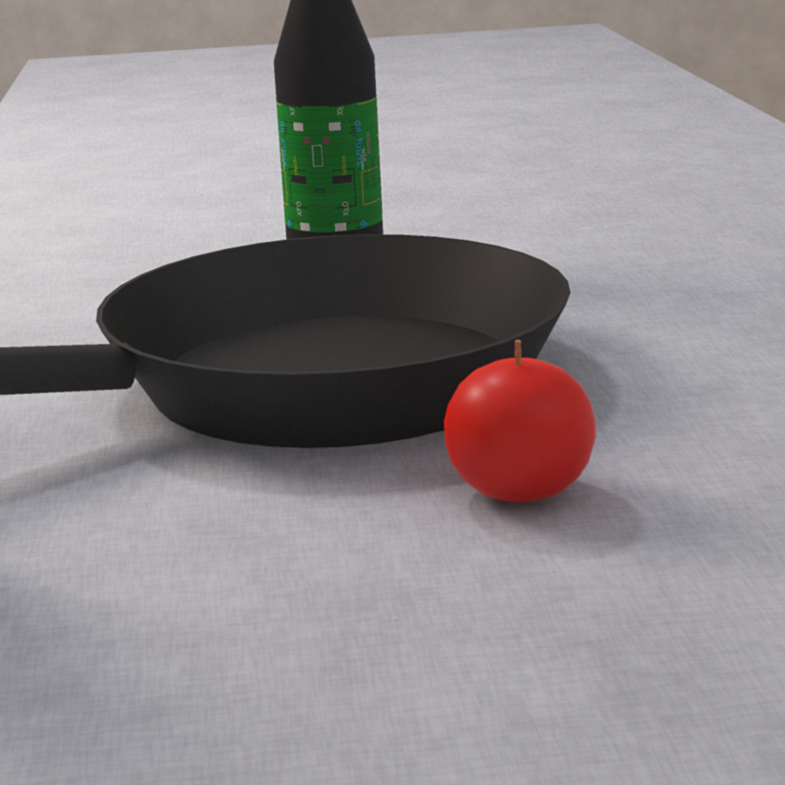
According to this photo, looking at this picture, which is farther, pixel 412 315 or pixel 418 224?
pixel 418 224

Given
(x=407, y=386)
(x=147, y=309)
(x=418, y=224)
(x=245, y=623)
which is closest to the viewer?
(x=245, y=623)

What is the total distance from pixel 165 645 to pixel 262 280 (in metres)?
0.375

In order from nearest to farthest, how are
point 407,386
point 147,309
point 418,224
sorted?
point 407,386, point 147,309, point 418,224

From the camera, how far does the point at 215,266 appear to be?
91.1cm

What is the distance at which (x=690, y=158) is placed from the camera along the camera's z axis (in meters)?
1.289

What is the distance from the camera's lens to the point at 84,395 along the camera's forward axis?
83.4 centimetres

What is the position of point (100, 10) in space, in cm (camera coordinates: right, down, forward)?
(-59.5, -77.7, 329.8)

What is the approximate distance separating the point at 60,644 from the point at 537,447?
202mm

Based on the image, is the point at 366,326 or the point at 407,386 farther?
the point at 366,326

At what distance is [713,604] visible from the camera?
59.0cm

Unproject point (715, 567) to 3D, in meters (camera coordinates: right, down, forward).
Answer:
(0.123, 0.067, 0.618)

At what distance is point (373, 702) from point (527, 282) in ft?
1.233

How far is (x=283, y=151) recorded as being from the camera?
96.4cm

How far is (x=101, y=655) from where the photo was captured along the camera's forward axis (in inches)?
22.68

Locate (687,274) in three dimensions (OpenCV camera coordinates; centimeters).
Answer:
(18.0, -7.2, 98.8)

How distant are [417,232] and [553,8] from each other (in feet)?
7.674

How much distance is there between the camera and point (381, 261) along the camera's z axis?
929 mm

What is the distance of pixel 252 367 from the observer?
0.850 meters

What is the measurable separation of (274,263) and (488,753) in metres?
0.470

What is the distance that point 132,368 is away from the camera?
2.499ft

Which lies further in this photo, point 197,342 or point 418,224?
point 418,224

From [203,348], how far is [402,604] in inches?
12.49
